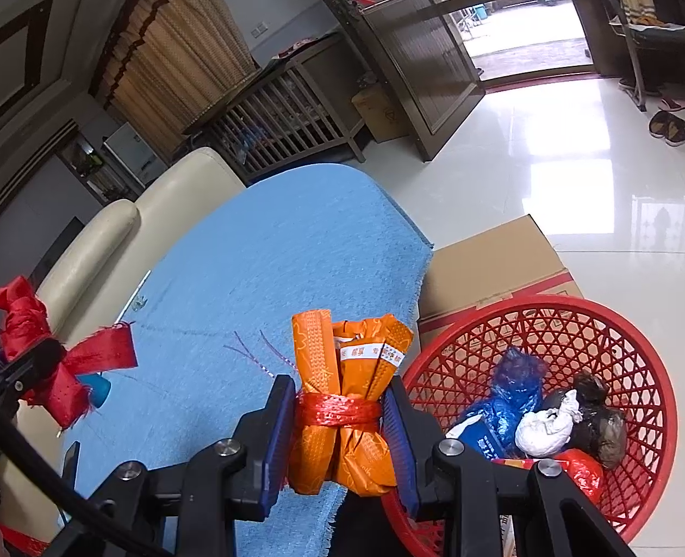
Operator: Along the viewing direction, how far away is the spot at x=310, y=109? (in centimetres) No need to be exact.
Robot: 195cm.
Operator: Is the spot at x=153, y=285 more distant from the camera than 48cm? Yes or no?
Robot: Yes.
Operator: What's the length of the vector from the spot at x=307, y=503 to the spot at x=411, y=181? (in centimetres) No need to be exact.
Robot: 162cm.
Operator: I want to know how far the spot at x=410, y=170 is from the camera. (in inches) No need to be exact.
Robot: 67in.
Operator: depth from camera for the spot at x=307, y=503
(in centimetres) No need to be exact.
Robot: 21cm.
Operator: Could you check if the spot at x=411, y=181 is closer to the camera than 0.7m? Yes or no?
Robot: No.
